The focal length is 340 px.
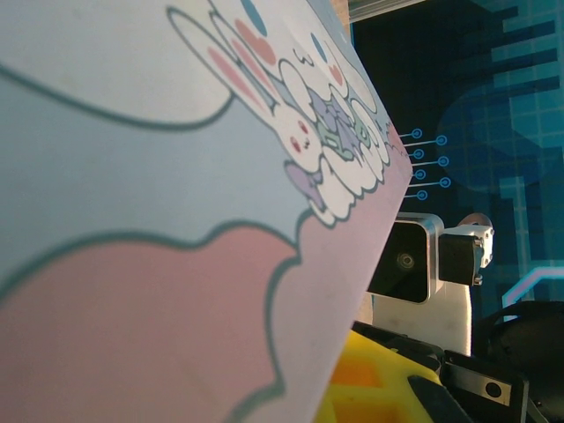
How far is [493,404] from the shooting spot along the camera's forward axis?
0.149 metres

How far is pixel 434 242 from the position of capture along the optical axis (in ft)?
0.548

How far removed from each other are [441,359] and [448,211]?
48.6cm

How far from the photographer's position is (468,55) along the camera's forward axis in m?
0.572

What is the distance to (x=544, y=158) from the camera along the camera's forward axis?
1.738 ft

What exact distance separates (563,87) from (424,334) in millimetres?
554

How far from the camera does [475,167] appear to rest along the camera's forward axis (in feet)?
1.870

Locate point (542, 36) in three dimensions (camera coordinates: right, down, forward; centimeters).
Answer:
(40.5, -27.1, 52.9)

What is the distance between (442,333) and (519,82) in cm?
54.5

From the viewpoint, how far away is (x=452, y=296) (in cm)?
17.3

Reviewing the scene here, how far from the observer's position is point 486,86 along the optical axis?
0.562 m

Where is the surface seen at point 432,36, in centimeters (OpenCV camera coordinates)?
(26.3, -30.6, 59.5)

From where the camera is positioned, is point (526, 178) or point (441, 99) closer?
point (526, 178)

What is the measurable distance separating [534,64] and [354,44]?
299 millimetres

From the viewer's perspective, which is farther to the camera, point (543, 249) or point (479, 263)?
point (543, 249)

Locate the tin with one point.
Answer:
[132,220]

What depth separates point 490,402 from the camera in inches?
5.91

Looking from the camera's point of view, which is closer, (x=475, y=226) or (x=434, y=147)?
(x=475, y=226)
